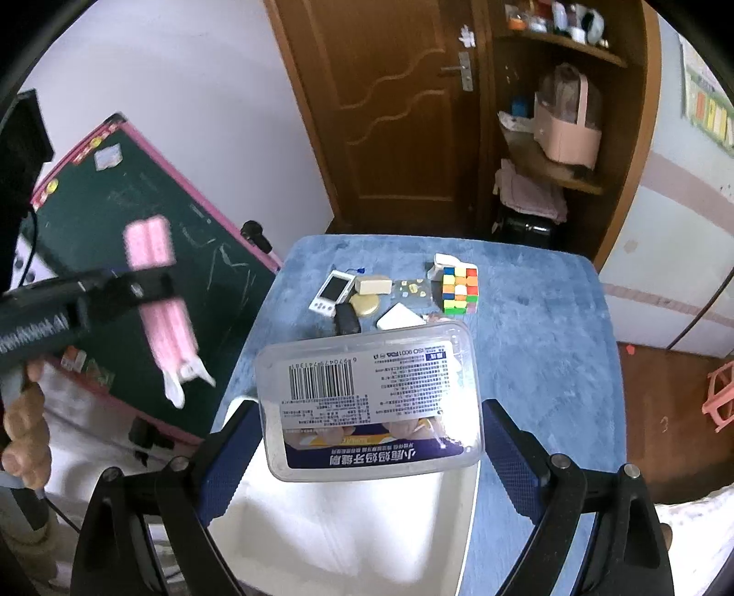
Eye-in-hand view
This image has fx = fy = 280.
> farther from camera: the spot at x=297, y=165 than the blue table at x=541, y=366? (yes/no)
yes
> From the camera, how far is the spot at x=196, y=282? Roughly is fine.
53 cm
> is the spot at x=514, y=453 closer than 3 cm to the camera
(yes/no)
no
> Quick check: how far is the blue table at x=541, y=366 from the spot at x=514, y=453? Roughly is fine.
35 cm
